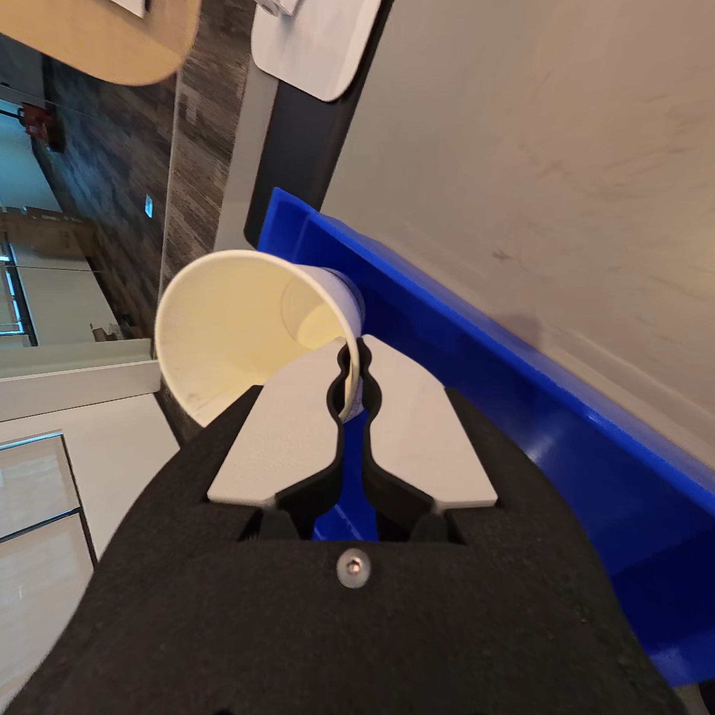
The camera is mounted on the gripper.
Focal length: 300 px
What distance separates point column 332, row 661 from point column 307, row 509 in centimeters? A rough figure will do. Reply in plain English. Answer: As the crow flies, point column 332, row 661 to point column 307, row 509 is 3cm.
What's the distance from my viewpoint to point column 51, row 61 in centimeters? A rough figure will do. Reply in plain English. Answer: Looking through the camera, point column 51, row 61 is about 398cm away.
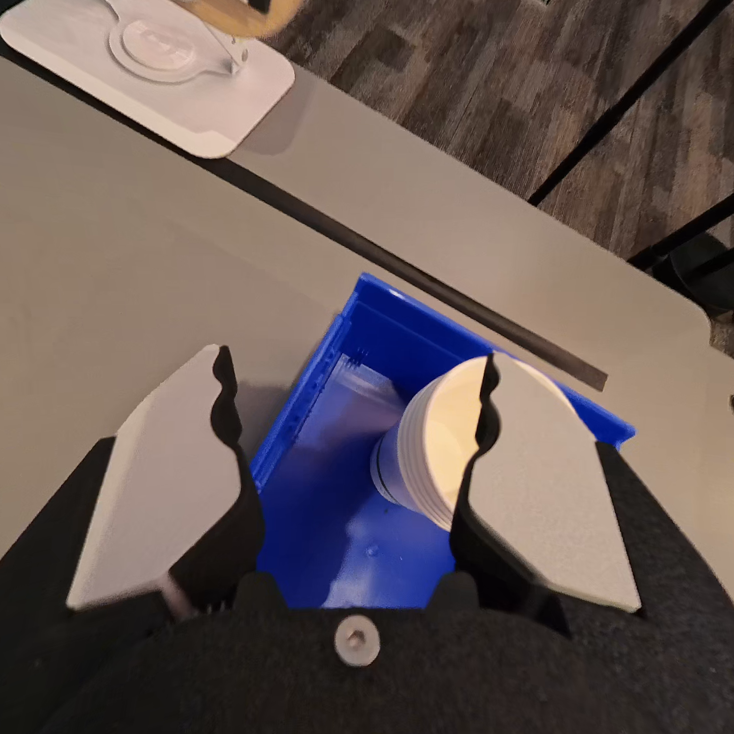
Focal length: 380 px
What distance separates point column 687, row 420 from point column 277, row 185 in centimeters? A rough figure will do. Reply in plain English. Answer: As the crow flies, point column 687, row 420 to point column 277, row 185 is 49cm.
What's the distance from my viewpoint to point column 624, row 200 in centimeters? A rough figure will do. Reply in plain English. Answer: Looking through the camera, point column 624, row 200 is about 168cm away.
